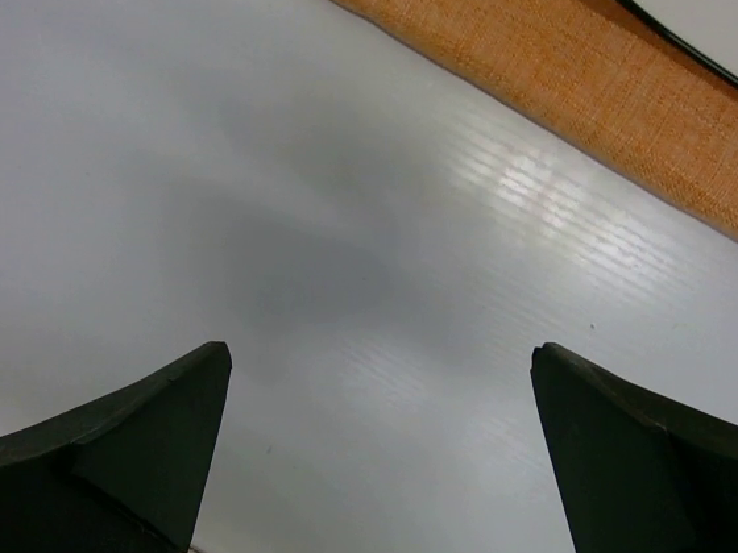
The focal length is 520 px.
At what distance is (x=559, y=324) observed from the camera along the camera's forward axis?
0.259 metres

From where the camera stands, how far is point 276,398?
0.935ft

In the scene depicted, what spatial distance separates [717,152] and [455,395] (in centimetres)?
16.8

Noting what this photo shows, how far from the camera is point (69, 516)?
0.074 meters

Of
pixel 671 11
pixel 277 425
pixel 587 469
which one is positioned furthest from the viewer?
pixel 277 425

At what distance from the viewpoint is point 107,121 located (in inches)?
10.34

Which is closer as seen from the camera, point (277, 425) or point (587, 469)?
point (587, 469)

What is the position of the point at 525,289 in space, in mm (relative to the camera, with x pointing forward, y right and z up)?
(257, 78, -6)

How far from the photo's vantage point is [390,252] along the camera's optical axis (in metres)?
0.261

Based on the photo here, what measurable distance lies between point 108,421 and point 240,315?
190 millimetres

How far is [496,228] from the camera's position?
0.252m

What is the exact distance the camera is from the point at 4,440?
0.083m

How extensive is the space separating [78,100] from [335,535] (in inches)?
10.69

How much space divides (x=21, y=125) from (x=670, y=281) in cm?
33.5

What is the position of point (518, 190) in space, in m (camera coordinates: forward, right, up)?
(0.247, 0.072, 0.042)

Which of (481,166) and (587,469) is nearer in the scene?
(587,469)

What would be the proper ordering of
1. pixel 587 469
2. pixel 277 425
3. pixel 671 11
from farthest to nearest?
pixel 277 425 > pixel 671 11 > pixel 587 469

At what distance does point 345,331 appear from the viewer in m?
0.272

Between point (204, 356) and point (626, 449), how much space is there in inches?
3.81

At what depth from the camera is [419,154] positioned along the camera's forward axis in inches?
9.80

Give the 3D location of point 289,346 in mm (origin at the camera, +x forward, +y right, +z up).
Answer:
(278, -42, -37)

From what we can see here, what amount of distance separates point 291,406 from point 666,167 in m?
0.219

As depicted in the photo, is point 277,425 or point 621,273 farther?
point 277,425
